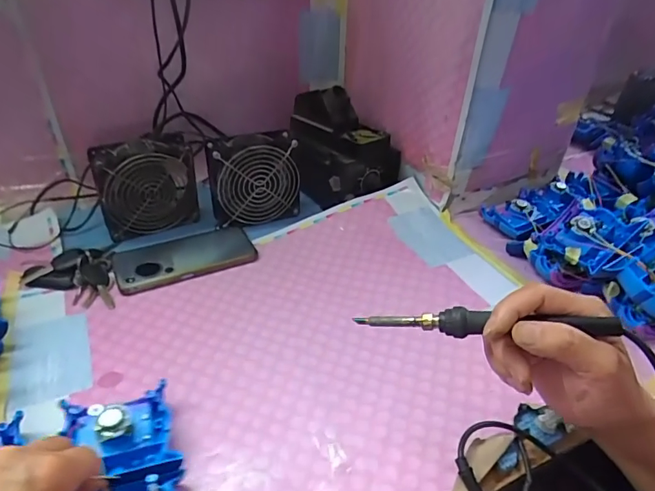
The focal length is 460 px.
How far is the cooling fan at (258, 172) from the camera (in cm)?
64.7
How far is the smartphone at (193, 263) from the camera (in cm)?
59.3
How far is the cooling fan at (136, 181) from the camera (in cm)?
61.8
